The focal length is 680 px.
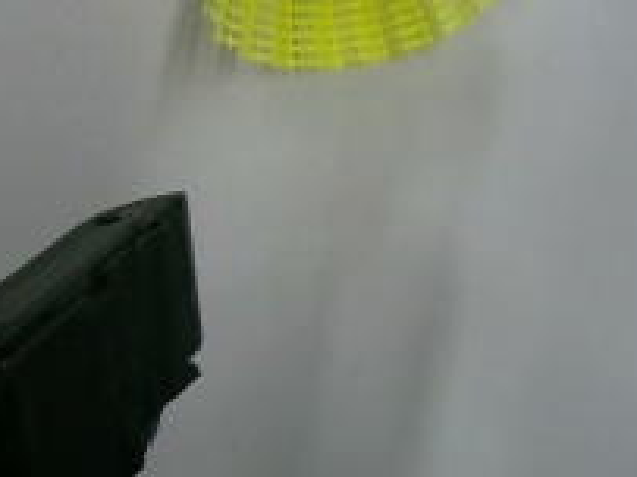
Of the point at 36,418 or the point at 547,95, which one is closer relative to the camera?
the point at 36,418

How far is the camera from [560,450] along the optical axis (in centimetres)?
18.4

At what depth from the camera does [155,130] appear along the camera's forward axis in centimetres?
17.2

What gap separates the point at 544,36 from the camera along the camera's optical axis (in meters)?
0.174

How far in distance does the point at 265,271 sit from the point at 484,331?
6.0cm

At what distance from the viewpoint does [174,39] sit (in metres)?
0.170

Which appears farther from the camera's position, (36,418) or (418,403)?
(418,403)

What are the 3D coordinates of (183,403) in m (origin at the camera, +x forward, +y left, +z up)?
(0.177, 0.032, -0.040)

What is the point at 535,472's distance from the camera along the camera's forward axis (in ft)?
0.605

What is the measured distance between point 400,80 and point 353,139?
20 mm

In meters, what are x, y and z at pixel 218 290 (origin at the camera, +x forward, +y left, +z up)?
(0.176, 0.023, -0.012)

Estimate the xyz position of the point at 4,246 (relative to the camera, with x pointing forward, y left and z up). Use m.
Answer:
(0.173, 0.071, -0.001)

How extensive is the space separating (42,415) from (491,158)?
0.437 ft

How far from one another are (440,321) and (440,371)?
13 mm

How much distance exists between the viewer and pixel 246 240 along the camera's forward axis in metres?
0.175

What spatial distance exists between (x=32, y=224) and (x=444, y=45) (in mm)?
108

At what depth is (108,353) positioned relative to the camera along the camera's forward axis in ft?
0.263

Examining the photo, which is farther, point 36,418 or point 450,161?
point 450,161

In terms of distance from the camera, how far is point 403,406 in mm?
181

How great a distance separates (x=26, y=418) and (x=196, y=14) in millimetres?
124

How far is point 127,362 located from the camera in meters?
0.083
